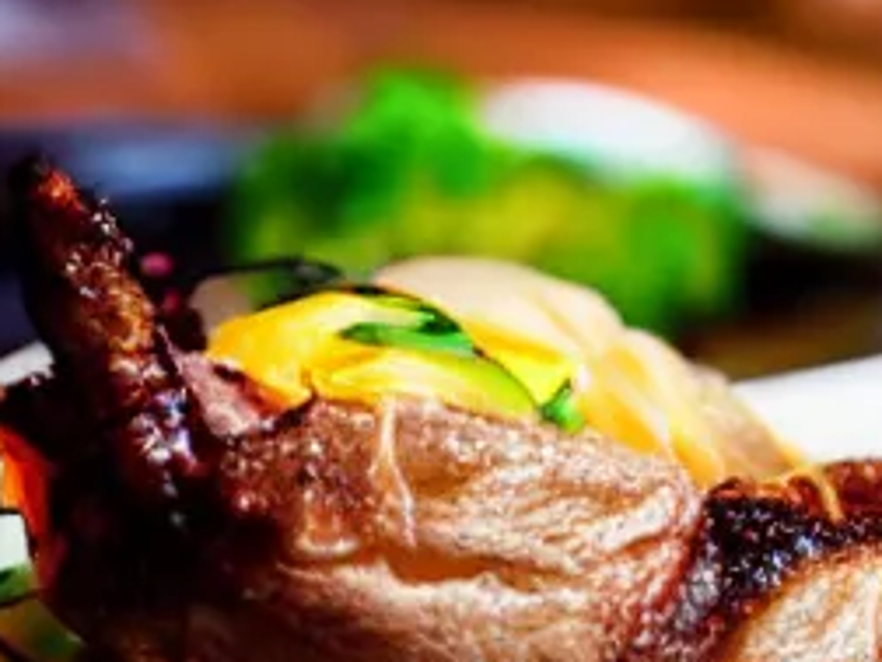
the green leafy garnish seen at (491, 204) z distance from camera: 66.4 cm
